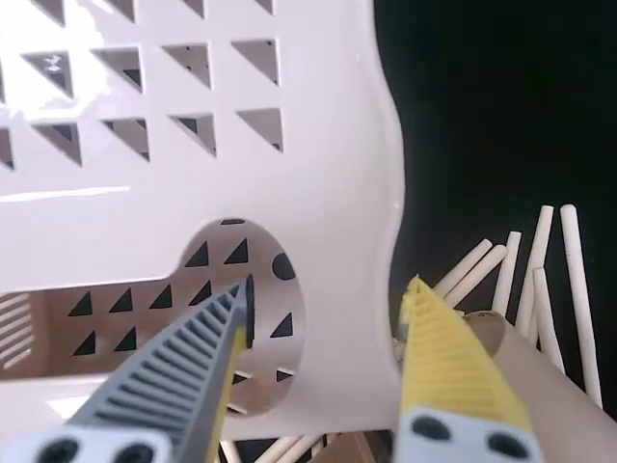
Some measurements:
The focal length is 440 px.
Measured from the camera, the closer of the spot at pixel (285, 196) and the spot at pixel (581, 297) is the spot at pixel (285, 196).
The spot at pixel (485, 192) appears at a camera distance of 167 mm.
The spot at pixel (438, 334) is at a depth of 100 mm.
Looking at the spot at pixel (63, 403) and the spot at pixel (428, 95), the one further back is the spot at pixel (428, 95).
